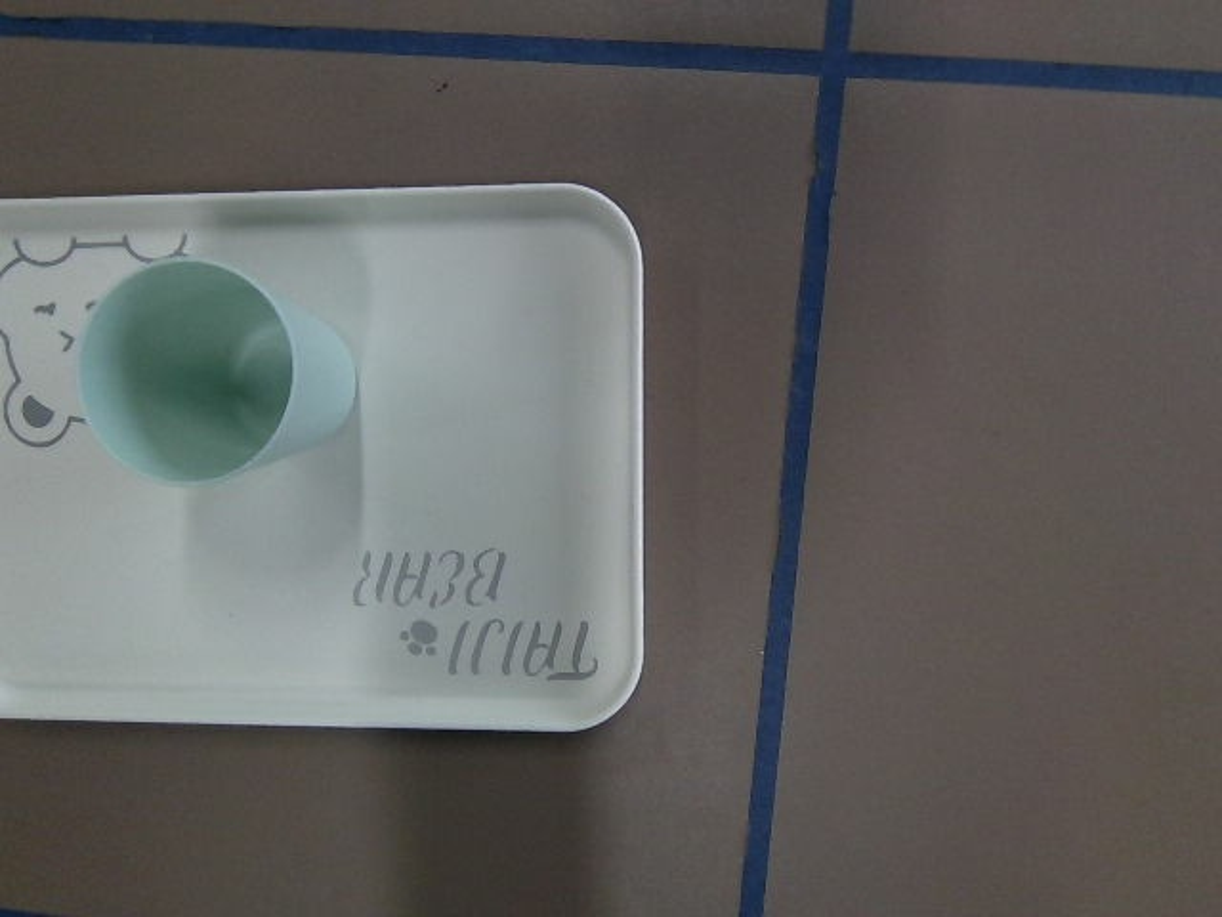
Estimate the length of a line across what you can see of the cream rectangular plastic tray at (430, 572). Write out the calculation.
True size ≈ 22.6 cm
Edges: (321, 191), (321, 725)
Size in the image = 725 - 191 = 534 px
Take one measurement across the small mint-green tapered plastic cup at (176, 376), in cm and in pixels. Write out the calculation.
True size ≈ 9.2 cm
Edges: (84, 412), (321, 320)
Size in the image = sqrt((321 - 84)^2 + (412 - 320)^2) = 254 px
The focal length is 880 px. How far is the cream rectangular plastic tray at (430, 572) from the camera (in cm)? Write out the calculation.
Depth = focal length * true size / size in the image = 880 * 22.6 / 534 = 37.2 cm
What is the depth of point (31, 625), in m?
0.390
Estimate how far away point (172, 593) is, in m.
0.385
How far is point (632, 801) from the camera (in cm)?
37.6
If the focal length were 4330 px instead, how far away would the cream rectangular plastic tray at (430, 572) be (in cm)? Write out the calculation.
Depth = focal length * true size / size in the image = 4330 * 22.6 / 534 = 183.3 cm
